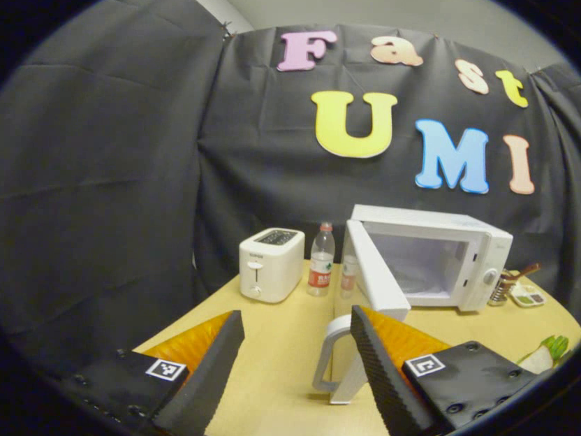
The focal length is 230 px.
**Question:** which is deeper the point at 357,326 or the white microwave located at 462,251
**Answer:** white microwave located at 462,251

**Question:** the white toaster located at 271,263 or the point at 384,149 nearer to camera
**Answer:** white toaster located at 271,263

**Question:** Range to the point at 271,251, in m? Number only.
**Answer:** 0.536

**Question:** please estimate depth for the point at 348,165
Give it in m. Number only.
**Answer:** 0.824

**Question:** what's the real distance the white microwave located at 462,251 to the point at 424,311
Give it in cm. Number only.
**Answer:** 21.5

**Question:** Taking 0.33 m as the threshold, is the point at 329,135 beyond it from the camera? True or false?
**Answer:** true

